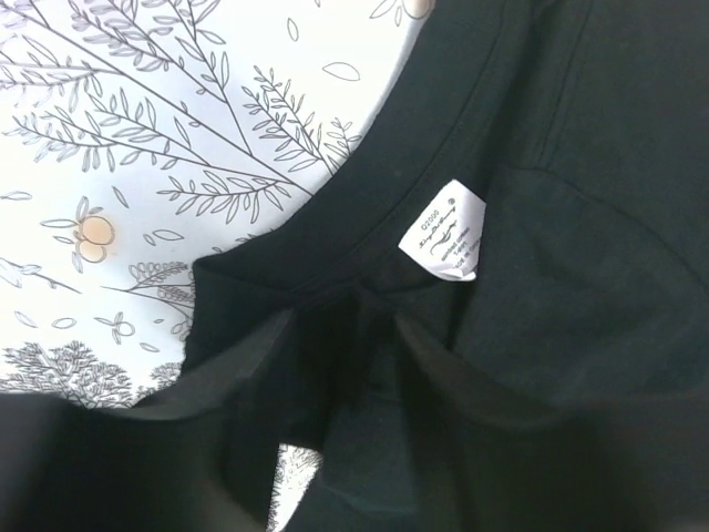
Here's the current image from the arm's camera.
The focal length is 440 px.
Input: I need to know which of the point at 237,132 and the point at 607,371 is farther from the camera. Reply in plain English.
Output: Out of the point at 237,132 and the point at 607,371, the one further from the camera is the point at 607,371.
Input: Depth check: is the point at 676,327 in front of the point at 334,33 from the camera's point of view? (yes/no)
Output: No
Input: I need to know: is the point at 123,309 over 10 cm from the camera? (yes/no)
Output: Yes
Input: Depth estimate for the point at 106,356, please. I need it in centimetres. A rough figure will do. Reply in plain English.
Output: In this image, the depth of the point at 106,356 is roughly 16 cm.
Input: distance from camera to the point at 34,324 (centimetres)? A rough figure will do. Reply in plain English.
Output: The distance between the lens and the point at 34,324 is 15 cm.
